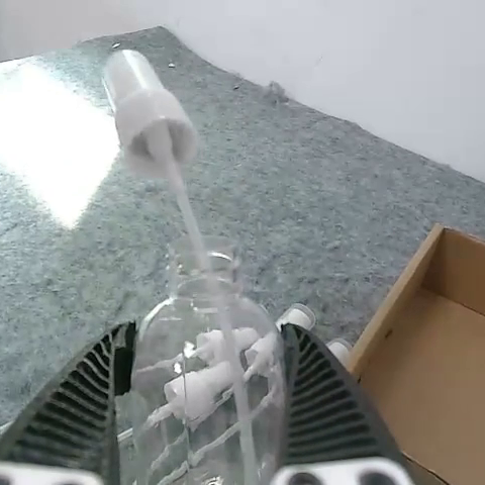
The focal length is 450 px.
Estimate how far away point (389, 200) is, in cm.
47.5
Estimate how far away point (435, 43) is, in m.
0.479
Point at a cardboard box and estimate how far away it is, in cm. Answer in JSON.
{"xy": [447, 354], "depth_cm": 32.5}
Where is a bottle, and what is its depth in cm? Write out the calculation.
Location: (187, 424)
Endpoints: (134, 360), (282, 360)
Span in the image = 282 - 134 = 148 px
Real span ≈ 4.0 cm
Distance = focal length · real span / span in the image = 450 · 4.0 / 148 = 12.2 cm
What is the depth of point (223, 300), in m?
0.124
